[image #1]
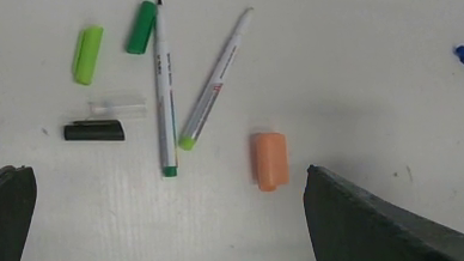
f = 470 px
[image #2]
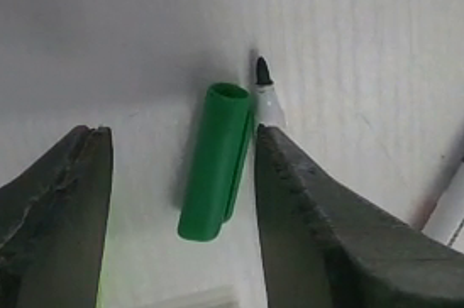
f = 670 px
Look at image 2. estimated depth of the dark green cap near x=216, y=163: 0.168 m
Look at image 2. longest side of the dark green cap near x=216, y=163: 0.043 m
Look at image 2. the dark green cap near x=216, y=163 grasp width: 0.014 m
